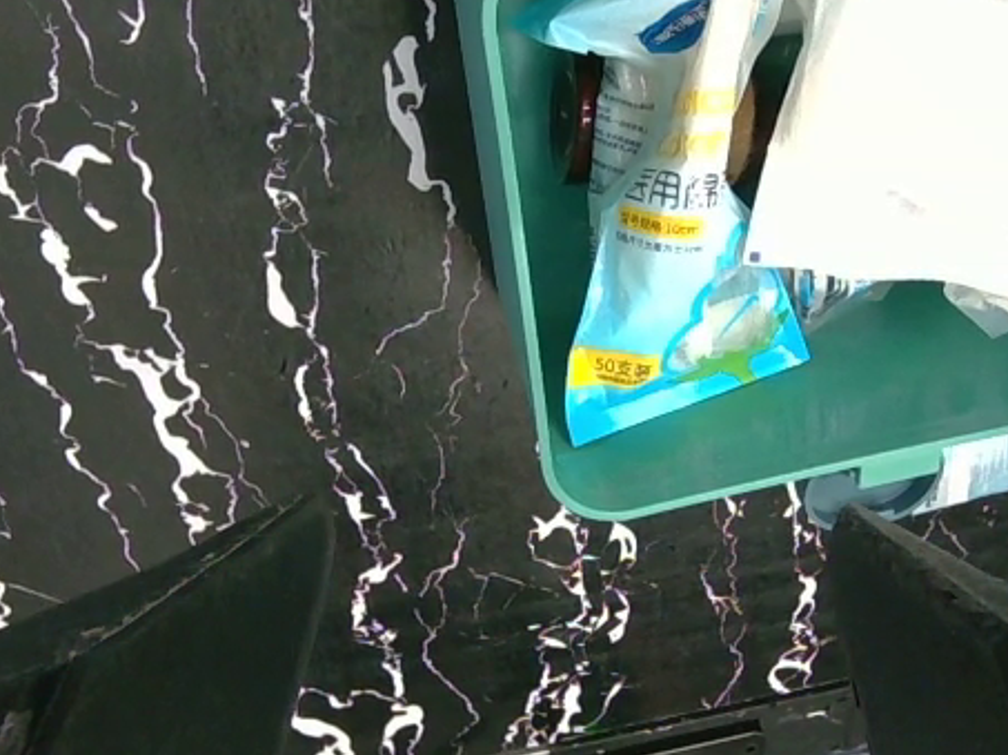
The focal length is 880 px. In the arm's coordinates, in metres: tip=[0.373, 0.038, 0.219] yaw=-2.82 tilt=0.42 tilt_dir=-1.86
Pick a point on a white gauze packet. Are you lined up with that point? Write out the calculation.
White gauze packet: pixel (915, 165)
Spot straight below the gripper: (449, 180)
Gap right in the picture ≈ 0.123 m
Gap up in the picture ≈ 0.024 m
Picture right, in the arm's axes = (cos(yaw), sin(yaw)) = (cos(-2.82), sin(-2.82)) = (-0.949, -0.316)
Picture up, in the arm's axes = (-sin(yaw), cos(yaw)) = (0.316, -0.949)
Move = gap right × picture right + gap up × picture up = 0.123 × (-0.949, -0.316) + 0.024 × (0.316, -0.949) = (-0.109, -0.062) m
Target = tip + move = (0.373, 0.038) + (-0.109, -0.062) = (0.264, -0.024) m
Length of the move = √((-0.109)² + (-0.062)²) = 0.125 m
Lined up (within 0.02 m)? 0.125 ≥ 0.02, so no
